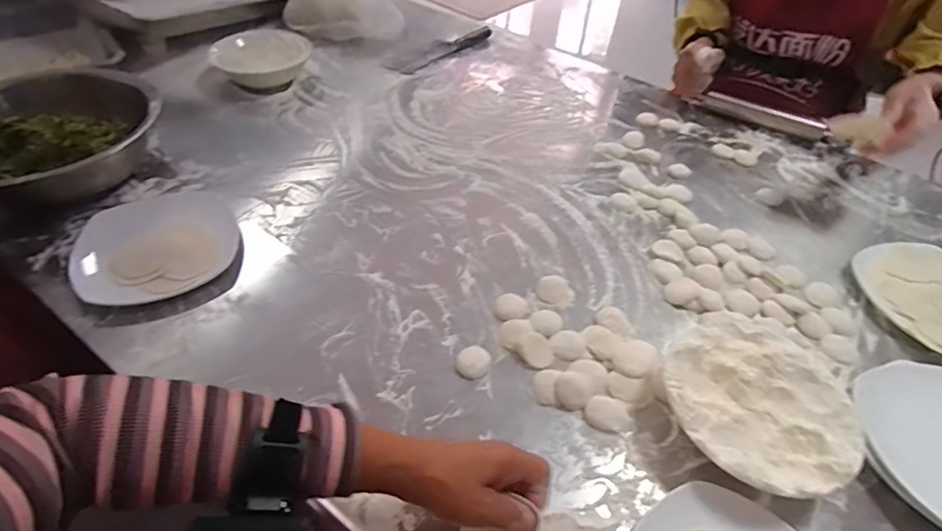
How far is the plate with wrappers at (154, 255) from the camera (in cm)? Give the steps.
Edges: (67, 271), (240, 229)
Physical span ~ 22.3 cm
Apparent span = sqrt((240 - 67)**2 + (271 - 229)**2) = 178 px
Focal length ~ 510 px
Distance = focal length * physical span / apparent span = 510 * 22.3 / 178 = 63.9 cm
